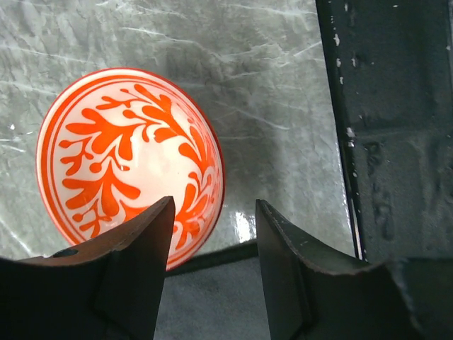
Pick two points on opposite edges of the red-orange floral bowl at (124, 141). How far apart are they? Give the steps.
Physical size ≈ 11.2 cm
Opposite edges: (38, 138), (224, 188)
Apparent size = √((224 - 38)² + (188 - 138)²) = 193 px
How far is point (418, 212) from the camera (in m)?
0.176
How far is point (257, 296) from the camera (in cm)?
20.3
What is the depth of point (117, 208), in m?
0.193
